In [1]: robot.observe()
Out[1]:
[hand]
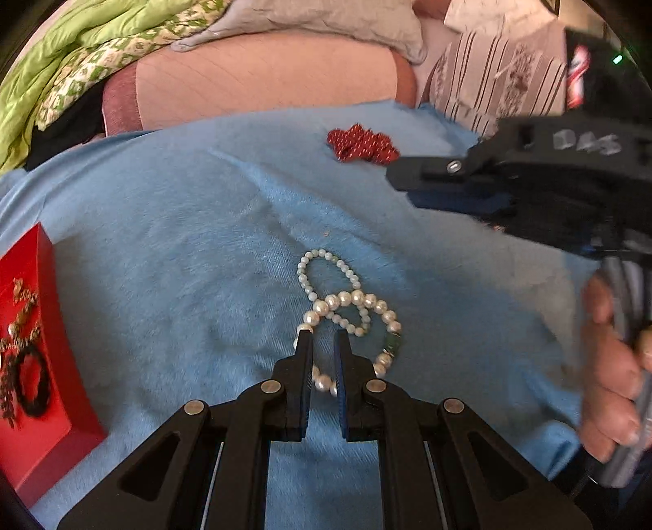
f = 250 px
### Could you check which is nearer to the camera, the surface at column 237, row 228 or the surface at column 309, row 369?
The surface at column 309, row 369.

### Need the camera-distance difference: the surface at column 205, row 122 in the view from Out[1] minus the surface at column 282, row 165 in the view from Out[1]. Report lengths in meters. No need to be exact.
About 0.09 m.

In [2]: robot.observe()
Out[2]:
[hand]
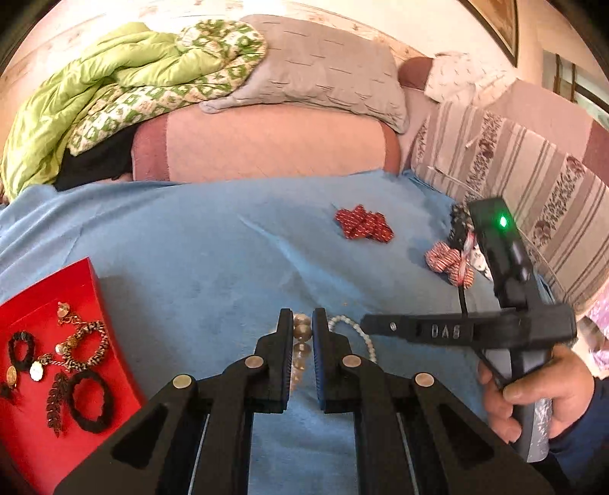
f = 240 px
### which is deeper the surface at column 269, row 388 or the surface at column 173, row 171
The surface at column 173, row 171.

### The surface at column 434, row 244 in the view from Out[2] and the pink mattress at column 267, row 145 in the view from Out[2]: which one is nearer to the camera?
The surface at column 434, row 244 in the view from Out[2].

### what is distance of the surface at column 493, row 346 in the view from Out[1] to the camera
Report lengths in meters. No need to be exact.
About 0.16 m.

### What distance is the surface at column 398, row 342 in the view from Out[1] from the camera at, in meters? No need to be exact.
About 0.15 m.

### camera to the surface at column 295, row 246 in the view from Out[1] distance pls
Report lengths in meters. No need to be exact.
About 0.20 m.

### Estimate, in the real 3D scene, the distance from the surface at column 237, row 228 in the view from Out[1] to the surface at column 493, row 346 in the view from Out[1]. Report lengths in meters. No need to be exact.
About 0.23 m.

